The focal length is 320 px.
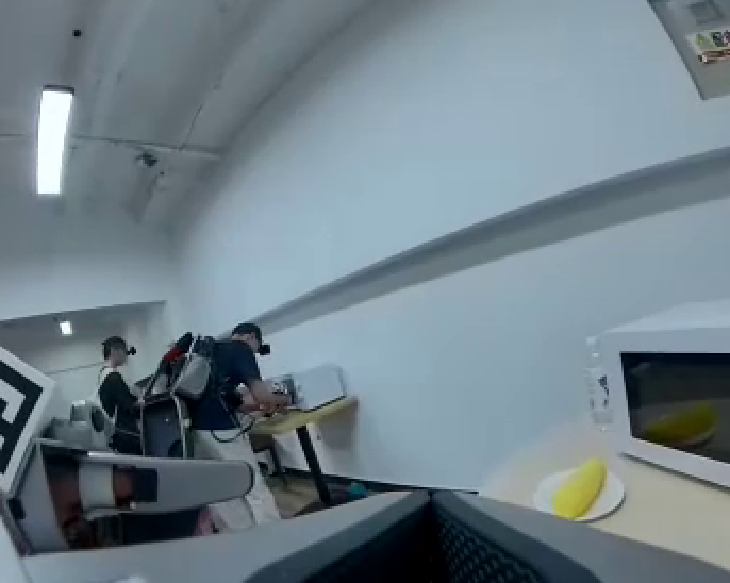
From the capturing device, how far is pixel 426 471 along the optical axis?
1776 mm

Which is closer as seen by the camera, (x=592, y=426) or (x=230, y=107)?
(x=592, y=426)

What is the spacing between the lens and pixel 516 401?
1387mm

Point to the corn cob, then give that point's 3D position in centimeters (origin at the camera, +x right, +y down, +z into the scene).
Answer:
[584, 488], at (32.8, 30.2, 35.7)

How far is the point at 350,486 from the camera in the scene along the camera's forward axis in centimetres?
222.9

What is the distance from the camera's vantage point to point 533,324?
52.48 inches

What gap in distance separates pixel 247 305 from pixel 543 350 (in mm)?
2352

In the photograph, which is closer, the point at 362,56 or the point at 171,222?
the point at 362,56

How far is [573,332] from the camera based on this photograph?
47.40 inches

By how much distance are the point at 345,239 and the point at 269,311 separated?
100.6 cm

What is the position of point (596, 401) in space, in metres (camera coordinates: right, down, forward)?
(0.524, 0.244, 0.576)

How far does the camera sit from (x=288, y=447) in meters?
2.825

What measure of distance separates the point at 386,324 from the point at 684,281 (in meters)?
1.567

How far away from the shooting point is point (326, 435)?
95.60 inches

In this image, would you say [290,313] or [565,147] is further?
[290,313]

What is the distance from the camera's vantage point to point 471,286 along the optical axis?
5.105ft

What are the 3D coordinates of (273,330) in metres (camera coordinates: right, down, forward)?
(-0.813, 0.335, 2.850)

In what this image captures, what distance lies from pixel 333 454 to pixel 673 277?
2531 millimetres
